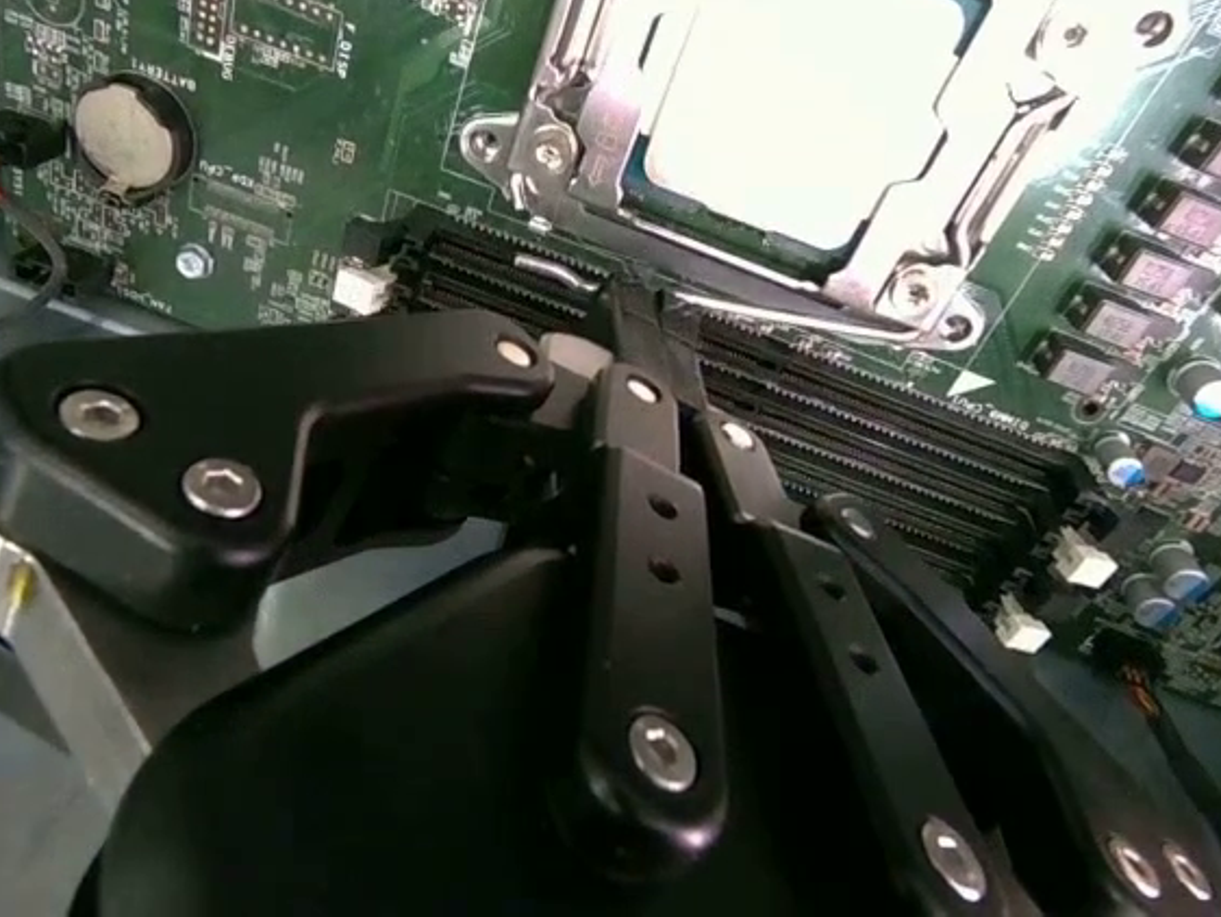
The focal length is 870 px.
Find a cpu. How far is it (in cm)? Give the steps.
Location: (802, 81)
Endpoints: (685, 44), (936, 143)
Span in pixels = sqrt((936 - 685)**2 + (143 - 44)**2) = 270 px
True span ~ 4.4 cm
Distance from the camera = focal length * true span / span in pixels = 870 * 4.4 / 270 = 14.2 cm
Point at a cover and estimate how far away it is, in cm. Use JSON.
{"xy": [585, 27], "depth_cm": 14.0}
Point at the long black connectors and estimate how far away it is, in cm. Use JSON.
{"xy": [857, 437], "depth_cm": 17.3}
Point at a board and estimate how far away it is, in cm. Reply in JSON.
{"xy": [268, 5], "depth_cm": 15.2}
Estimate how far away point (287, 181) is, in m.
0.169
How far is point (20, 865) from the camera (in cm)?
10.1
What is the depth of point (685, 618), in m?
0.077
